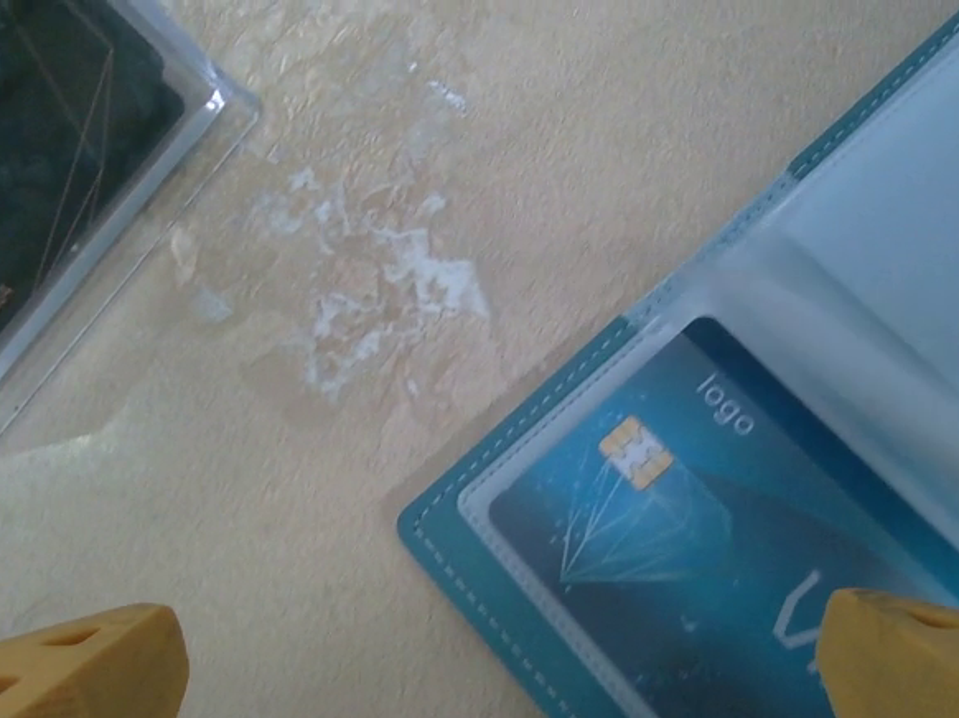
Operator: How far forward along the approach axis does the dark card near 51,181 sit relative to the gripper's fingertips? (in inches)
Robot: 2.6 in
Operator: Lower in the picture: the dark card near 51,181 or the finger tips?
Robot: The finger tips
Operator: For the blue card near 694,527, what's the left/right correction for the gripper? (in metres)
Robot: Right: 0.034 m
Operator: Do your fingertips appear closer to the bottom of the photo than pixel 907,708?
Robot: No
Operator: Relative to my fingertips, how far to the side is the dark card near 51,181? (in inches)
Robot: Left: 3.6 in
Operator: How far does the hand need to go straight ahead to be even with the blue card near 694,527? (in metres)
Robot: 0.019 m
